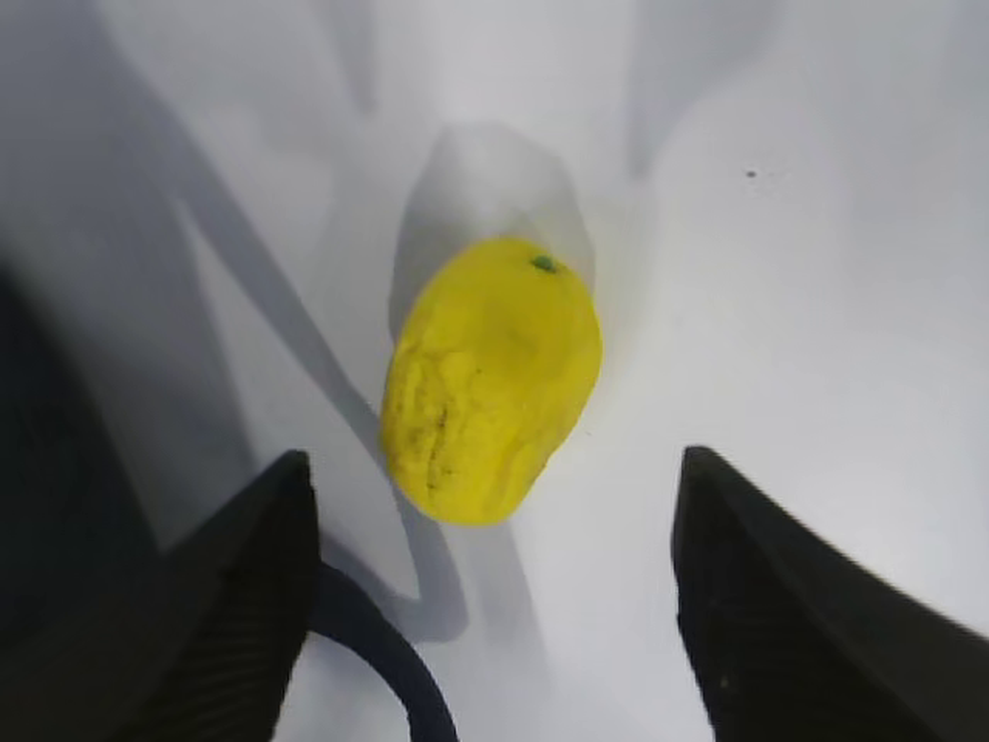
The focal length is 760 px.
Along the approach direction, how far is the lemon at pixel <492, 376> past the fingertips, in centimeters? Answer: roughly 4.5 centimeters
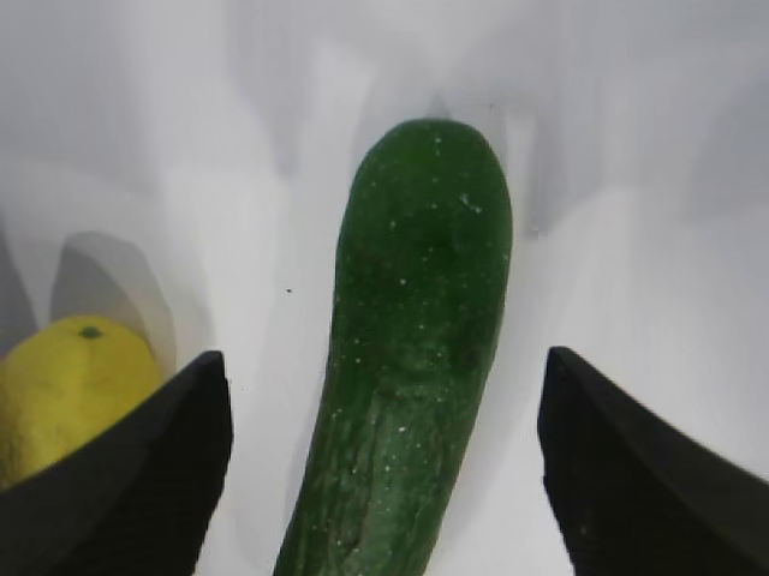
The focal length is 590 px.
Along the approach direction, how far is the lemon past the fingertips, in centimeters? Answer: roughly 4.0 centimeters
